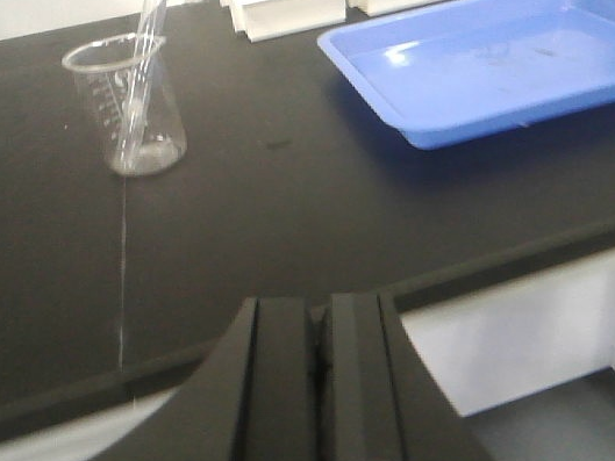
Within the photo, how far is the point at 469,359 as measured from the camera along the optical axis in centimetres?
103.6

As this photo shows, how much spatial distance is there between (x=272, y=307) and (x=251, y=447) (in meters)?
0.034

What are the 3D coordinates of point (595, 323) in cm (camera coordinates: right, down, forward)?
(52.1, 16.7, 104.8)

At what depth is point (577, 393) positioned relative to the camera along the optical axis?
1130 millimetres

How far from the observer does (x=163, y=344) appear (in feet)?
1.064

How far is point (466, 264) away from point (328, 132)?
0.197m

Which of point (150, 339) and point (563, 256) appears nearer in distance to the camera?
point (150, 339)

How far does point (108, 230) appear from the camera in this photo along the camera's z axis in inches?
16.45

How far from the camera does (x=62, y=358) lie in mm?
327

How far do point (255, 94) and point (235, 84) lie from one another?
0.138 feet

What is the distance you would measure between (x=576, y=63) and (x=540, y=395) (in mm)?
799

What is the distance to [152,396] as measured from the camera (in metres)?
0.321

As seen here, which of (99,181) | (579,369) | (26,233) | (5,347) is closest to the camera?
(5,347)

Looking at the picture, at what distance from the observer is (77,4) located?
2.857 ft

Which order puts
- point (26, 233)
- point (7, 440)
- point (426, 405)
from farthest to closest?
1. point (26, 233)
2. point (7, 440)
3. point (426, 405)

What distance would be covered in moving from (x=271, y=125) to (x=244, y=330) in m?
0.429

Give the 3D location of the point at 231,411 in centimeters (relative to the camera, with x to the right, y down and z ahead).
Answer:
(-1.0, 2.4, 7.8)

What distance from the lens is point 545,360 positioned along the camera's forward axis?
105.0 centimetres

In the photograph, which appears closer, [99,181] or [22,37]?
[99,181]

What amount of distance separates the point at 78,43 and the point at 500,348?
85.0cm

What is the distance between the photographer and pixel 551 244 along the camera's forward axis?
1.138 feet

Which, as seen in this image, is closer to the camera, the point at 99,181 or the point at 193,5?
the point at 99,181

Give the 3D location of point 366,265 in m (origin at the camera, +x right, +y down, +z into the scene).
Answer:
(0.036, 0.021, 0.350)
